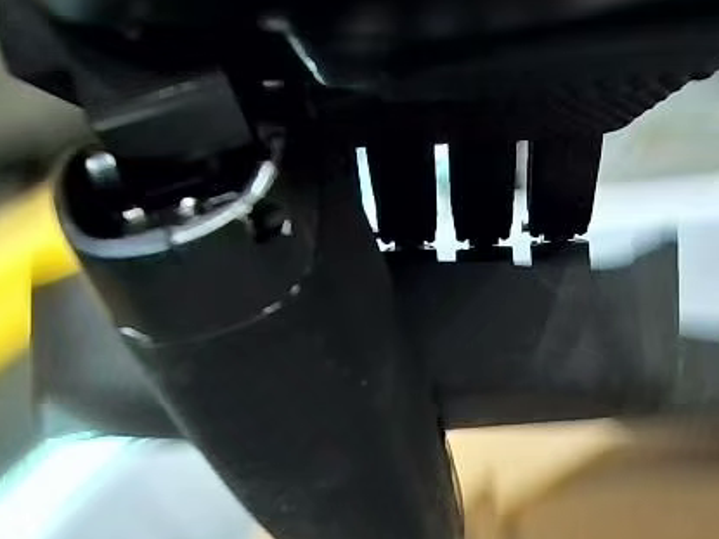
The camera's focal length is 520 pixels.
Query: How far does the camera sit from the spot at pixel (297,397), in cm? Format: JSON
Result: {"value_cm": 6.4}
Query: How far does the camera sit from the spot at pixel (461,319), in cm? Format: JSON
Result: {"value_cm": 9.1}
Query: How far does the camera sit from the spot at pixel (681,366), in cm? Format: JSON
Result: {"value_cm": 9.1}
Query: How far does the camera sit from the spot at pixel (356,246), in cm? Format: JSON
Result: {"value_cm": 6.5}
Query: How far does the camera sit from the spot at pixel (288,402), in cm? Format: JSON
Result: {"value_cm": 6.4}
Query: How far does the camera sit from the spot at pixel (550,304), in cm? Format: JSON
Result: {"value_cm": 9.3}
